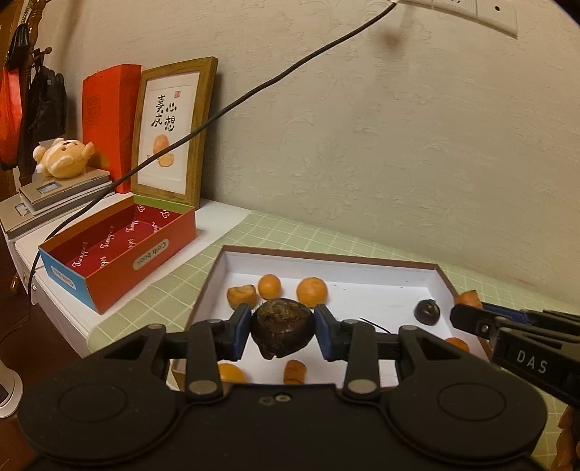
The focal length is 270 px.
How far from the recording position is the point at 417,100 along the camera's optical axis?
38.0 cm

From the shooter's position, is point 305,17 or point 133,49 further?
point 133,49

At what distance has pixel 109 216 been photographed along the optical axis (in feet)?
1.414

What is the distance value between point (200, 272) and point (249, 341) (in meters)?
0.148

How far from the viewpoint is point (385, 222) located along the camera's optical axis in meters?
0.503

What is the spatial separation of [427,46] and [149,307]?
59.5cm

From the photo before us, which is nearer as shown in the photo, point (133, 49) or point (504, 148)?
point (504, 148)

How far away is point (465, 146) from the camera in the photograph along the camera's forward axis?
37.8 cm

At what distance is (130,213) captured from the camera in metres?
0.480

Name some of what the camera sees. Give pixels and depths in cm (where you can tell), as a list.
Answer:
- shallow white box (398, 266): 37.1 cm
- black cable (253, 91)
- plush toy (63, 159): 49.8 cm
- open red cardboard box (119, 249)
- big dark brown fruit (282, 329): 13.2 cm

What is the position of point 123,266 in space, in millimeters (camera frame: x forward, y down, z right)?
(304, 28, -208)

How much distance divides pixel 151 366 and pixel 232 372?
164 millimetres

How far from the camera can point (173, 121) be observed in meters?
0.529

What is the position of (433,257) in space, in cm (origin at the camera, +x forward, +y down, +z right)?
(48.6, 2.4, 29.8)

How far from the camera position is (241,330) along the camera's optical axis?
0.379 feet

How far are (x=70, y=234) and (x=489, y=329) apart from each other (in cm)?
54.2

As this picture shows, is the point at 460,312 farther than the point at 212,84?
No

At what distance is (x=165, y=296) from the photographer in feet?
1.065
